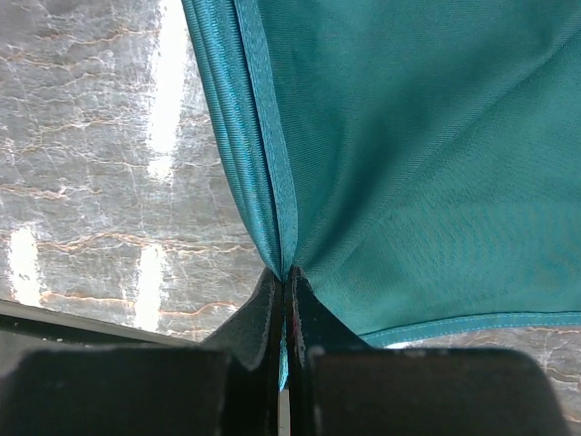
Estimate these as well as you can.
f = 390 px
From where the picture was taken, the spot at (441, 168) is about 16 centimetres away.
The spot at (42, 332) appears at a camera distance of 22 centimetres.
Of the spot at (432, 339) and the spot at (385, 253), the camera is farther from the spot at (432, 339).
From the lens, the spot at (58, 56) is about 15 centimetres away.
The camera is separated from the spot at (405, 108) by 15 centimetres.
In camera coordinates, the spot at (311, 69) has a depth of 14 centimetres.
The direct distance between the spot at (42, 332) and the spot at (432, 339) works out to 22 centimetres.
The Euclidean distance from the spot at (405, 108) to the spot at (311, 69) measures 4 centimetres.
